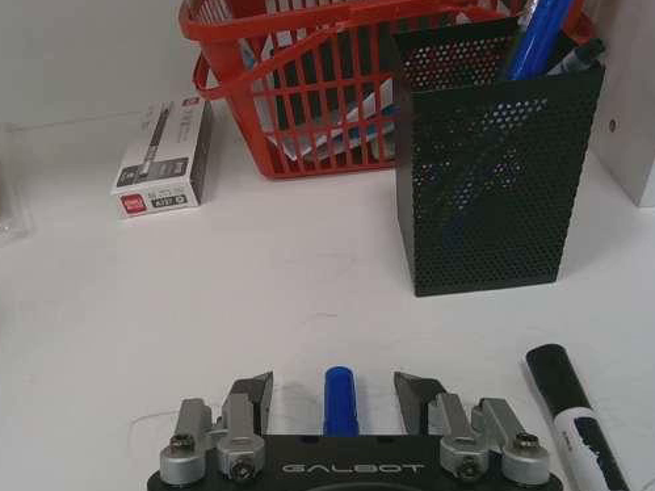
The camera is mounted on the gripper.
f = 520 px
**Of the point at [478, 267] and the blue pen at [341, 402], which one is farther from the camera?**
the point at [478, 267]

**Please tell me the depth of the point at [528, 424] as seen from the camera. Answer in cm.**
about 20.4 centimetres

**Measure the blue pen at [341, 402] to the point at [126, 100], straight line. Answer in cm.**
about 41.2 centimetres

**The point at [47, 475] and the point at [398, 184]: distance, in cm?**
about 22.3 centimetres

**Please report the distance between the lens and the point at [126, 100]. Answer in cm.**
about 50.0 centimetres

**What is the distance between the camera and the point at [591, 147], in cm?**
about 34.8 centimetres

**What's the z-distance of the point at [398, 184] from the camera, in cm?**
about 28.9 centimetres

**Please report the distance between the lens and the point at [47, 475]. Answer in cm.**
about 21.2 centimetres

